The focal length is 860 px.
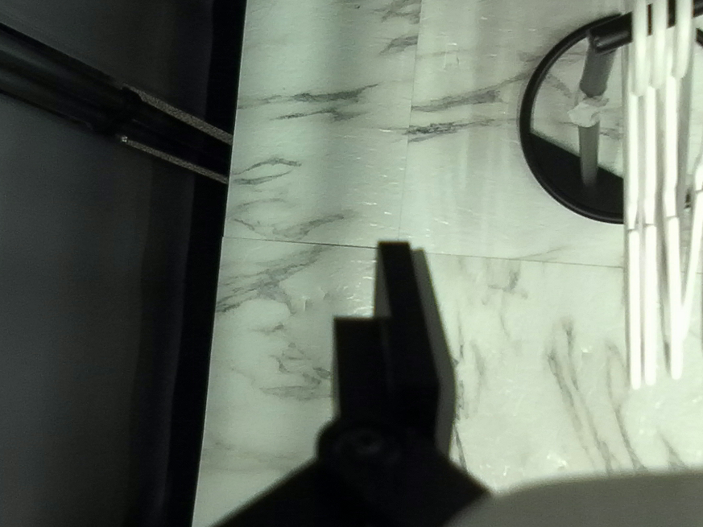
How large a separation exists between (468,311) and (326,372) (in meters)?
0.13

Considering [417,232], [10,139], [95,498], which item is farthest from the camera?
[95,498]

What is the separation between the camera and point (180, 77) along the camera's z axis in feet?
2.92

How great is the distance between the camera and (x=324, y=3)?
76.2cm

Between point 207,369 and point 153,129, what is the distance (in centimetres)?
24.7

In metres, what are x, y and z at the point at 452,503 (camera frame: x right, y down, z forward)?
(0.011, 0.026, 0.097)

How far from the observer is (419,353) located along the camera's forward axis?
4.68 inches

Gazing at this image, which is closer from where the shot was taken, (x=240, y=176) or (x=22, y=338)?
(x=22, y=338)

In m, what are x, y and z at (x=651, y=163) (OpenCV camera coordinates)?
(0.133, -0.044, 0.404)

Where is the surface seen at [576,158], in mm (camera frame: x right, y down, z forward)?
(172, -80, 692)

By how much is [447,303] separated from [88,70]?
353mm

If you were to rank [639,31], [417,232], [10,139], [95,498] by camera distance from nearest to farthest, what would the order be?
[639,31] → [10,139] → [417,232] → [95,498]

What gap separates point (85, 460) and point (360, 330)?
695 millimetres

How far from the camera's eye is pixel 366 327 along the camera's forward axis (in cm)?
13.7

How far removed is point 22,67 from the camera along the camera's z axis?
65.1 cm

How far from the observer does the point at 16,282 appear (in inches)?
26.63

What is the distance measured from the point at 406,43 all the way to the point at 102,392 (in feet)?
1.34

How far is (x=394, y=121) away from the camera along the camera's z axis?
736 millimetres

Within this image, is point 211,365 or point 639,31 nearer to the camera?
point 639,31

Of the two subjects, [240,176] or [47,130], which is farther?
[240,176]

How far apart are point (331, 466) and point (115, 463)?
76.5 centimetres

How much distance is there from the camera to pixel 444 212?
0.72m

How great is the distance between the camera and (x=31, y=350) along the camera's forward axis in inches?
27.33
